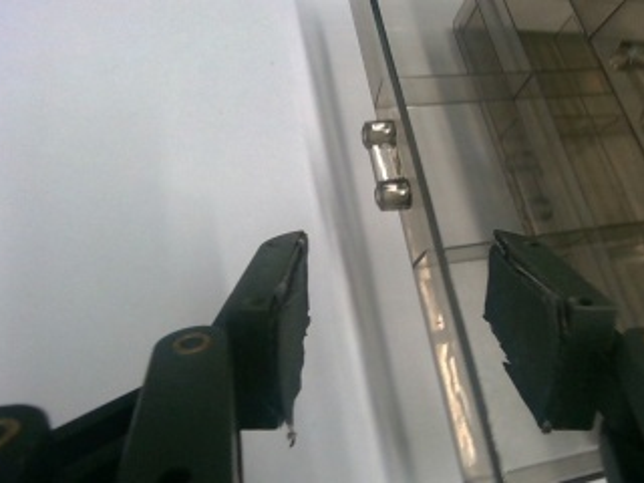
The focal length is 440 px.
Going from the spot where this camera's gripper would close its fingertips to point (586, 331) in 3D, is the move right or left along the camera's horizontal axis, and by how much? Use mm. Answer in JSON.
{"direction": "right", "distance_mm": 24}

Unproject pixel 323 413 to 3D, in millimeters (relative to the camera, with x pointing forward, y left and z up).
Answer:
(166, -1, -65)

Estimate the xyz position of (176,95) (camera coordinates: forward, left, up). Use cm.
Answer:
(20.7, 6.6, 6.7)

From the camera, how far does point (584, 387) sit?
6.9 cm

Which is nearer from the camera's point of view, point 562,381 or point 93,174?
point 562,381

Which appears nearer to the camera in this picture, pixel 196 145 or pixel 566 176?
pixel 566 176

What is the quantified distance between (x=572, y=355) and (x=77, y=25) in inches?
9.52

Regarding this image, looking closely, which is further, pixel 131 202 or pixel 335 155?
pixel 335 155

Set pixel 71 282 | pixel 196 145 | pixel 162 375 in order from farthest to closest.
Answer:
pixel 196 145, pixel 71 282, pixel 162 375

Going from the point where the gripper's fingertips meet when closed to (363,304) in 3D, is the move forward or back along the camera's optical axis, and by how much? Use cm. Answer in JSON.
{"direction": "forward", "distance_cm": 7.3}

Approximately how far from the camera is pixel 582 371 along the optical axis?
0.226 feet

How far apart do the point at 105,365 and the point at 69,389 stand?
0.01 metres

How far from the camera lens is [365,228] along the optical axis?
0.648ft

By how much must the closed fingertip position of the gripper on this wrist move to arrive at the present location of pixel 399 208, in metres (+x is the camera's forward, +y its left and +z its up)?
(0.043, -0.009, 0.018)

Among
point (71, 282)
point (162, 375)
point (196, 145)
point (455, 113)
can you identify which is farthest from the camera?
point (455, 113)

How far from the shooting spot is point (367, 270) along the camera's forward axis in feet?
0.62

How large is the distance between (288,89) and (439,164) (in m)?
0.08

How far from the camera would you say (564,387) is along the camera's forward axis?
70mm

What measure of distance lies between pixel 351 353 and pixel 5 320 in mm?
125

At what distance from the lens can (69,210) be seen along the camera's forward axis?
7.13 inches

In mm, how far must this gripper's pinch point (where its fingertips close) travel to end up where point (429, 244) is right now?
31

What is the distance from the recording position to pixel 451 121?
22.7 cm

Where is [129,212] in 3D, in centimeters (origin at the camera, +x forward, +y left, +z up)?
(18.4, 7.7, 1.2)

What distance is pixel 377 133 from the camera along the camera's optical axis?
6.29 inches

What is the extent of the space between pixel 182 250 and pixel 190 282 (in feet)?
0.05

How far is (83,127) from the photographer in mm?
195

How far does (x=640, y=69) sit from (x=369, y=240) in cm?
11.9
